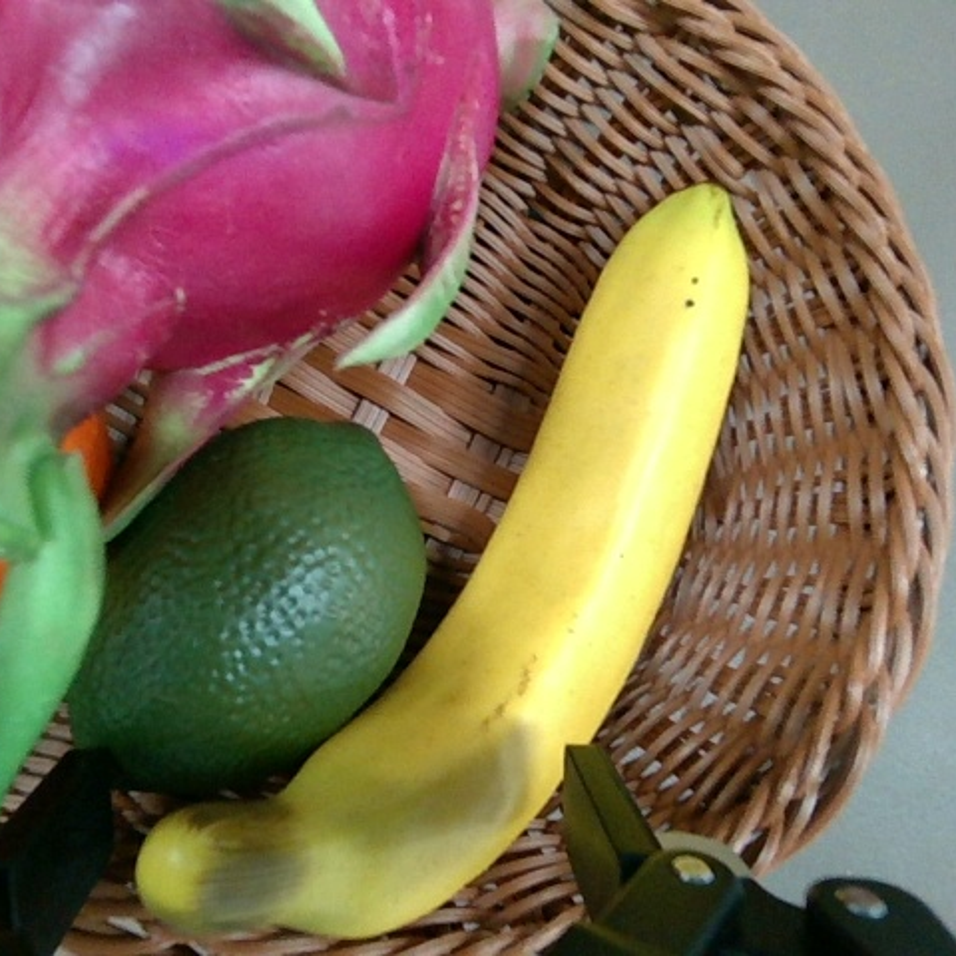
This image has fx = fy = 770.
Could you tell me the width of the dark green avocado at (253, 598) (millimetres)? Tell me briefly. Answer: The dark green avocado at (253, 598) measures 54 mm across.
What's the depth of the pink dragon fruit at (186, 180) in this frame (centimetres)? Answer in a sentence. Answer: The pink dragon fruit at (186, 180) is at a depth of 12 cm.
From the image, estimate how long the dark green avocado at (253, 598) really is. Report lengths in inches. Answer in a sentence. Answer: The longest side of the dark green avocado at (253, 598) is approximately 3 in.
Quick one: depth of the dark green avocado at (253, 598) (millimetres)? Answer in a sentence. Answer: The dark green avocado at (253, 598) has a depth from the camera of 135 mm.
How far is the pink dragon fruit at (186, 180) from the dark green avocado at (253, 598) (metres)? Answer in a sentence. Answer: Measured in 3D, the distance from the pink dragon fruit at (186, 180) to the dark green avocado at (253, 598) is 0.07 m.
